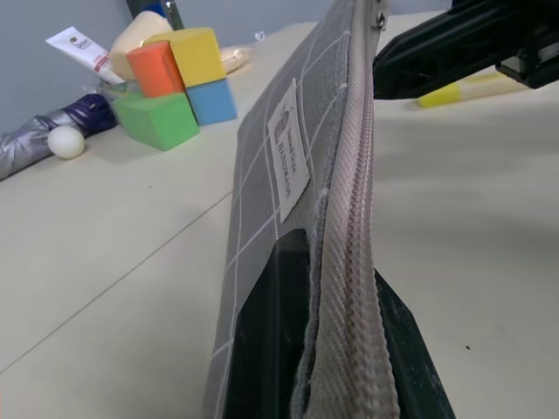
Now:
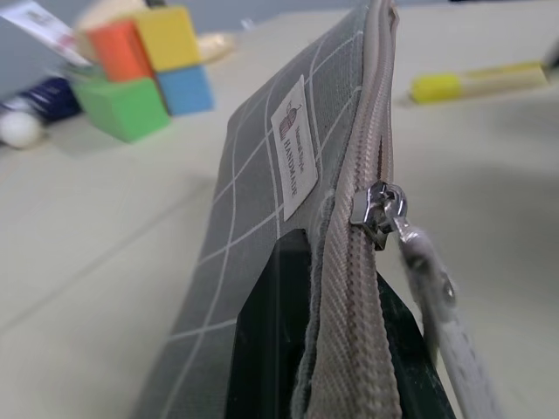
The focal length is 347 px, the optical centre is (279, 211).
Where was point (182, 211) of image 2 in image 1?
[221, 207]
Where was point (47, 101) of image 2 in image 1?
[85, 115]
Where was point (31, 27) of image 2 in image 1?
[72, 51]
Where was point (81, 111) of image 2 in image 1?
[118, 124]
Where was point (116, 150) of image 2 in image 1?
[154, 157]
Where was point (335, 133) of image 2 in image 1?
moved
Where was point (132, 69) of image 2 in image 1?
[165, 85]
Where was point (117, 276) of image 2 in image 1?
[174, 260]
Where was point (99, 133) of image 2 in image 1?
[134, 142]
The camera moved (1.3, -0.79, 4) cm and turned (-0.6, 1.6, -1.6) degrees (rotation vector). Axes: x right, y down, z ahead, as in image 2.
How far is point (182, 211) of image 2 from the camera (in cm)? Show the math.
Same point in image 1: (221, 207)
Lens distortion: small
With the camera's turn undone = (221, 207) rotated by (0.6, -1.6, 1.6) degrees = (211, 202)
Disparity in x = 211 - 182 = 29 px
Pixels from centre = 211 - 279 = -68 px
Depth = (focal length * move right - pixels from centre * move ahead) / disparity = (347 * 1.3 - (-68) * 4) / 29 = (451.1 - (-272)) / 29 = 723.1 / 29 = 24.9 cm
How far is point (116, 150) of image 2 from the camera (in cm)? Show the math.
Same point in image 1: (154, 157)
Lens distortion: small
With the camera's turn undone = (154, 157) rotated by (0.6, -1.6, 1.6) degrees = (144, 149)
Disparity in x = 144 - 116 = 28 px
Pixels from centre = 144 - 279 = -135 px
Depth = (focal length * move right - pixels from centre * move ahead) / disparity = (347 * 1.3 - (-135) * 4) / 28 = (451.1 - (-540)) / 28 = 991.1 / 28 = 35.4 cm
